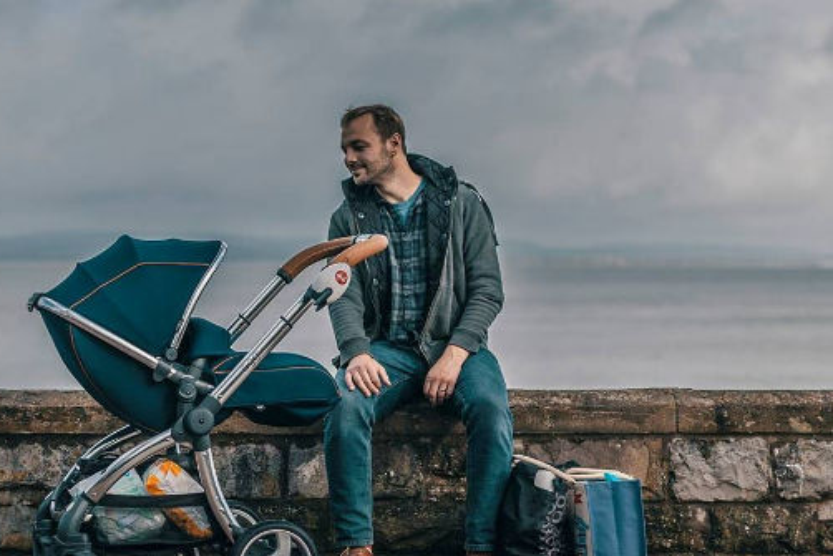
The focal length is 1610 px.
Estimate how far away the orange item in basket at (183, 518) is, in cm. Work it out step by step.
Edges: (153, 462), (210, 537)
Actual size ≈ 29.1 cm
Size in pixels = √((210 − 153)² + (537 − 462)²) = 94 px
Depth = focal length × actual size / size in pixels = 1610 × 29.1 / 94 = 498.4 cm
